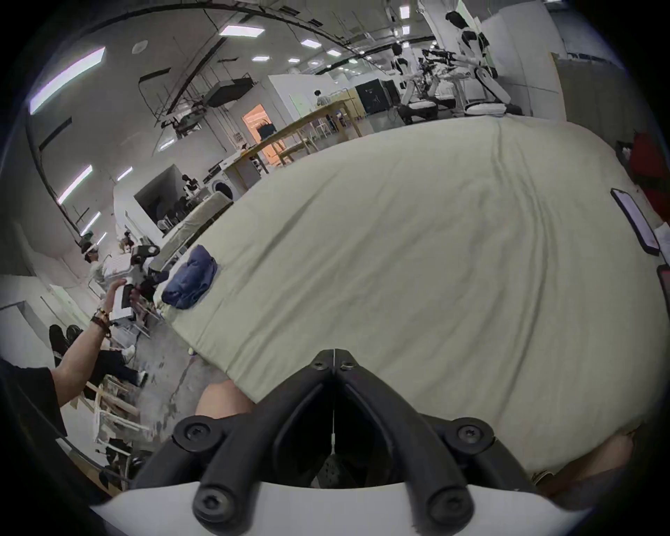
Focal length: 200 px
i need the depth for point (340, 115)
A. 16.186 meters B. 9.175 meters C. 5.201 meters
C

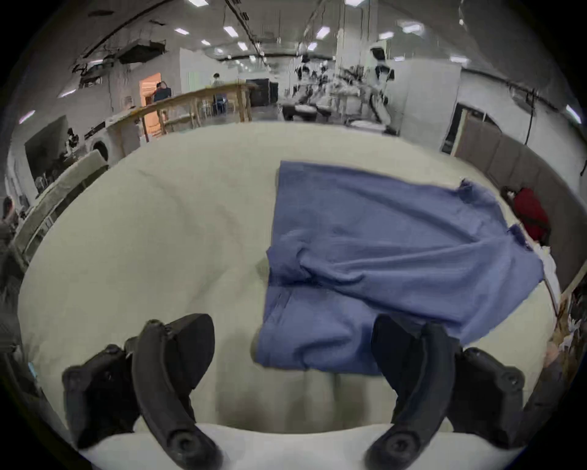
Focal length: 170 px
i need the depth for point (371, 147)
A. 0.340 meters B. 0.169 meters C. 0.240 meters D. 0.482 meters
D

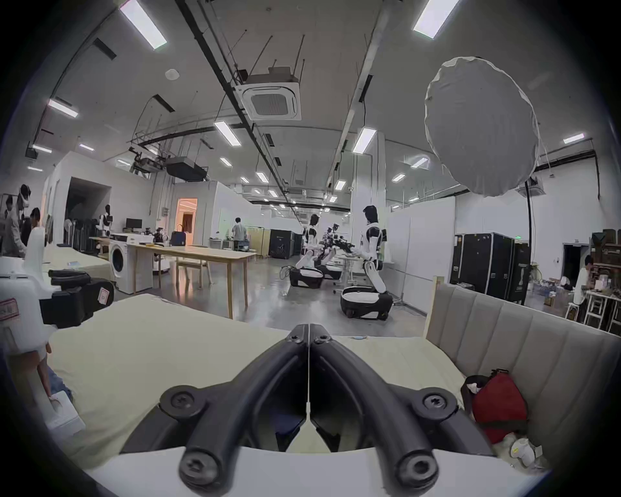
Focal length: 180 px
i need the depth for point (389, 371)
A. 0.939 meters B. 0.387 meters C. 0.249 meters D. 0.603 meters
D

